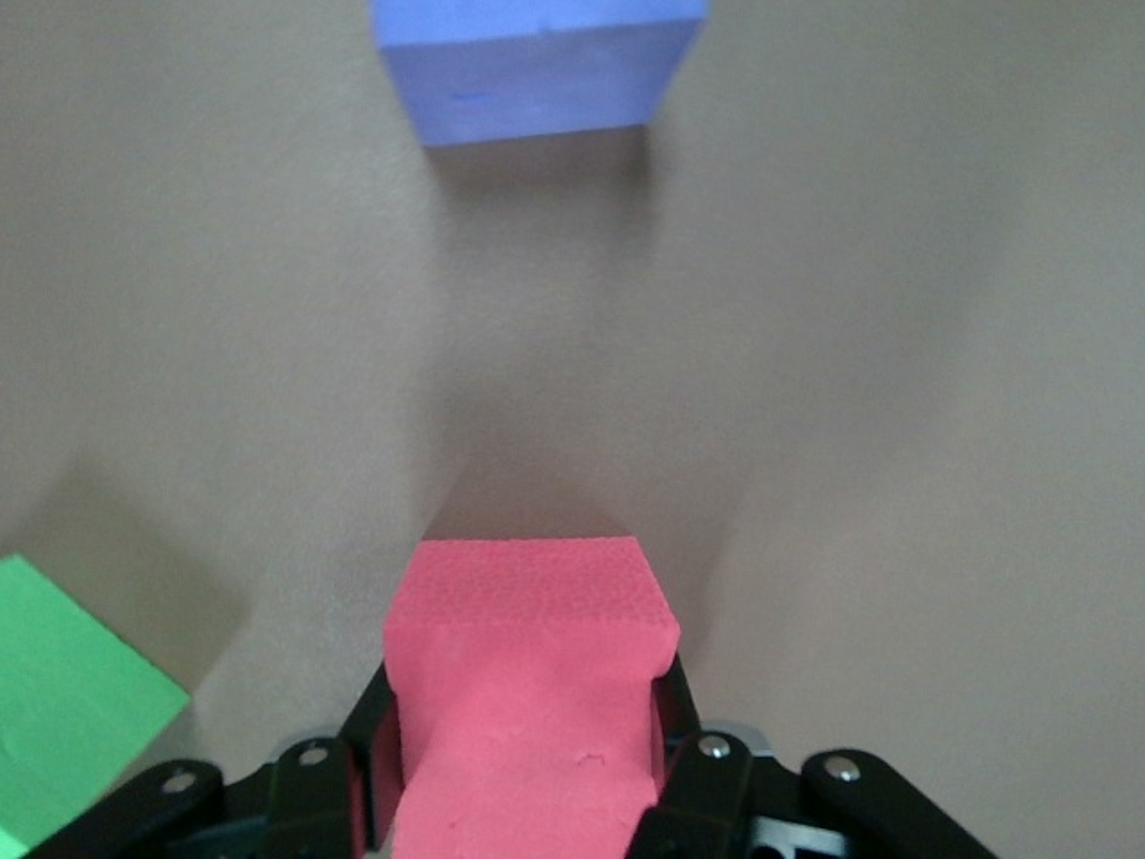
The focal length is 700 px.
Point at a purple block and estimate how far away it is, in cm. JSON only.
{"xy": [537, 63], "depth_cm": 13.7}
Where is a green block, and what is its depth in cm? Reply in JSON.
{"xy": [63, 716], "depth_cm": 15.2}
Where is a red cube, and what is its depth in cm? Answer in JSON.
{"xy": [523, 689], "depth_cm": 13.7}
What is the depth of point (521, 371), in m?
0.188
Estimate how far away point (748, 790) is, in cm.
10.5
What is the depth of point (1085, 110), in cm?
18.9
